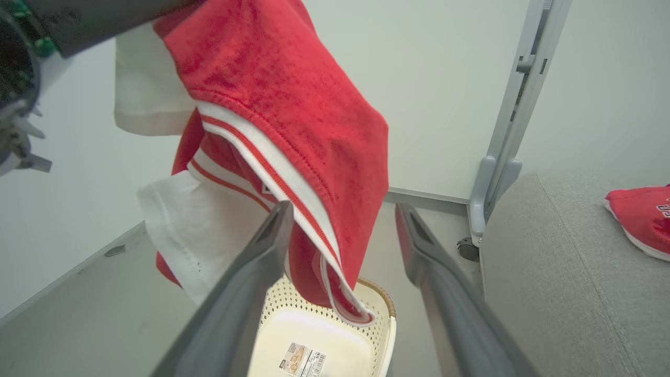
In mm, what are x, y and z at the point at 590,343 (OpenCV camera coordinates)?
(248, 149, 234)

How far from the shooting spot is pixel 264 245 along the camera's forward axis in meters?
0.085

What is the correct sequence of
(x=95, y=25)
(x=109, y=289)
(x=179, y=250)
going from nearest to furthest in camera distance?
1. (x=95, y=25)
2. (x=179, y=250)
3. (x=109, y=289)

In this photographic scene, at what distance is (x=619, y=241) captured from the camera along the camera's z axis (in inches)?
11.46

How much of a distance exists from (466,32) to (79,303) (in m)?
1.202

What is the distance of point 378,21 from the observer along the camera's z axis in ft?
2.221

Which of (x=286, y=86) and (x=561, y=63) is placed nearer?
(x=286, y=86)

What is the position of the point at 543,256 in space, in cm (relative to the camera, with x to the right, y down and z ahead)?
(28.6, 9.2, 34.2)

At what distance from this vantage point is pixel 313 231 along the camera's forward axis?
119 mm

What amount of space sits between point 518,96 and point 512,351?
0.795m

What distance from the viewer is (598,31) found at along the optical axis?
532 mm

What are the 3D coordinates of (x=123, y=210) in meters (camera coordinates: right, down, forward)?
(-0.592, 0.061, 0.711)

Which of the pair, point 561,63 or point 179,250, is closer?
point 179,250

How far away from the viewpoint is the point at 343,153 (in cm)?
13.8

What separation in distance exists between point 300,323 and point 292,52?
57.8cm

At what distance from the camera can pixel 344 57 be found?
2.458ft

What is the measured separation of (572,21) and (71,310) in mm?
1379

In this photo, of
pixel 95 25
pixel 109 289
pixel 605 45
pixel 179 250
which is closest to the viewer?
pixel 95 25

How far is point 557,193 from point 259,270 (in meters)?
0.505

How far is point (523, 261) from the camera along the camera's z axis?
0.373m

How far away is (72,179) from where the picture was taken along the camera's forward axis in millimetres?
588

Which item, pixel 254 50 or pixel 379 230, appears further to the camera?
pixel 379 230

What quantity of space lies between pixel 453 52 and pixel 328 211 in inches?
28.00
